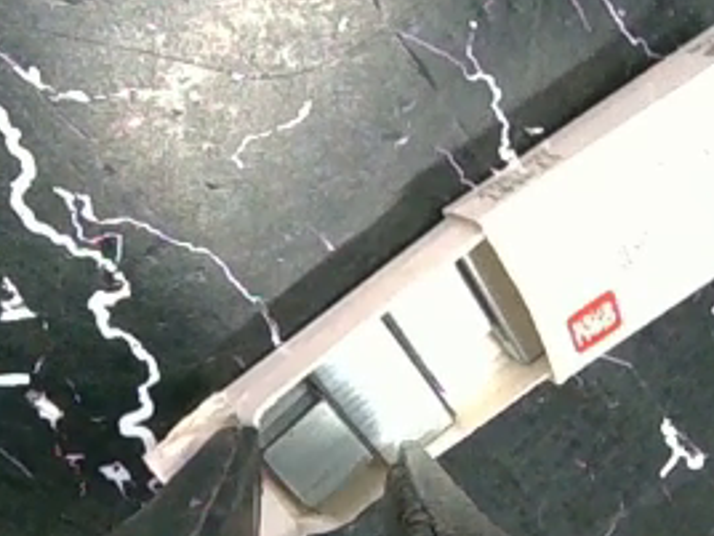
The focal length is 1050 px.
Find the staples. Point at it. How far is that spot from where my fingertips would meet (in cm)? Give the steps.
Where the fingertips would meet: at (316, 459), depth ≈ 14.9 cm
Staples: at (563, 252), depth ≈ 14.5 cm
Ahead = object depth - fingertip depth = 14.5 - 14.9 = -0.4 cm
Right of the fingertips ≈ 3.4 cm
Down from the fingertips ≈ -2.9 cm
Distance = √(ahead² + right² + down²) = √((-0.4)² + 3.4² + (-2.9)²) = 4.5 cm
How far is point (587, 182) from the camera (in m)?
0.144
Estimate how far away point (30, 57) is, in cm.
12.4
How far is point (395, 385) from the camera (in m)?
0.151
